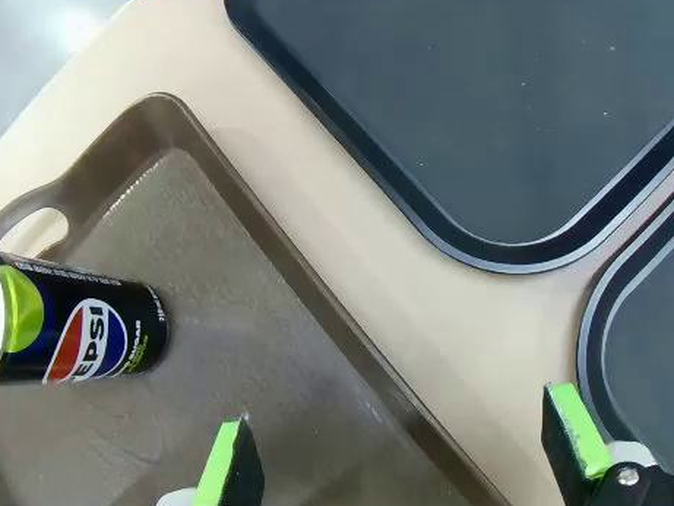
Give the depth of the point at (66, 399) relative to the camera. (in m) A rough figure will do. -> Its depth is about 0.28 m.
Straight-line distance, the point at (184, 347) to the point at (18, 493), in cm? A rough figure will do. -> approx 17 cm
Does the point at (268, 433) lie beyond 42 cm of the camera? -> Nope.
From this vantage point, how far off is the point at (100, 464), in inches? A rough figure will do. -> The point at (100, 464) sits about 11 in away.
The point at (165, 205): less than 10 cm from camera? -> Nope.
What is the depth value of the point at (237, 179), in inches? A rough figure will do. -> Roughly 10 in.
